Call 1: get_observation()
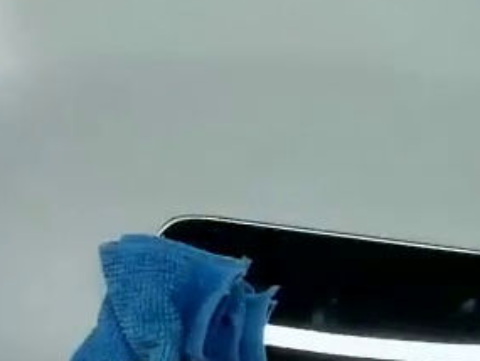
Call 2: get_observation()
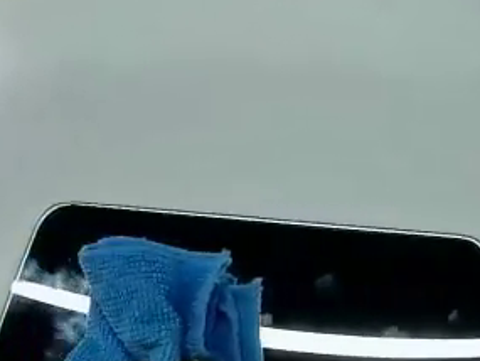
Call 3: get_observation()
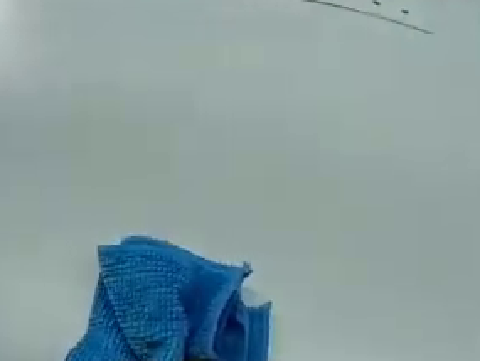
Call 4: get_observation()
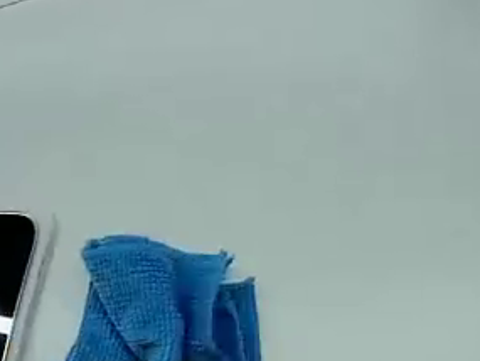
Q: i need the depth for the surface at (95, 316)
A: 113 millimetres
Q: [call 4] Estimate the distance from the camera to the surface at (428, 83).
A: 230 millimetres
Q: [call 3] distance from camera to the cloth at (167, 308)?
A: 107 millimetres
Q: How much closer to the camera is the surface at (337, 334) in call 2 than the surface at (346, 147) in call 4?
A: 60 millimetres
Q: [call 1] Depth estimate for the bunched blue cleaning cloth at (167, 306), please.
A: 106 millimetres
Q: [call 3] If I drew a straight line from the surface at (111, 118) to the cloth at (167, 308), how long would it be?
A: 154 millimetres
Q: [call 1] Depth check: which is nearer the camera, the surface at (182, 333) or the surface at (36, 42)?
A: the surface at (182, 333)
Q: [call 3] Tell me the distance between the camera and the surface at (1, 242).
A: 159 millimetres
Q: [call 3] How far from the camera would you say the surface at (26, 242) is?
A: 161 millimetres
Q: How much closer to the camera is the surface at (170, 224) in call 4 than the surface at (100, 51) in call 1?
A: 112 millimetres
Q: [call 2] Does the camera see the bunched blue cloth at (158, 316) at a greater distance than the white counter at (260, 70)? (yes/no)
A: no
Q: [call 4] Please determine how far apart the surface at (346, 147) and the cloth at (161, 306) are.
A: 130 millimetres
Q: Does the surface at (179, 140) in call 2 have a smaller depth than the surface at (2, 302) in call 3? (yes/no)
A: no
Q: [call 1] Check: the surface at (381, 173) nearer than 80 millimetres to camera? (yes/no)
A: no
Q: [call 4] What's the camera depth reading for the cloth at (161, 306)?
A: 107 millimetres
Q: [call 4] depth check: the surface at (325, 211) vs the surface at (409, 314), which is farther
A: the surface at (325, 211)
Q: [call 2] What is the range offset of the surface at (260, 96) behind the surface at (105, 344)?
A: 109 millimetres
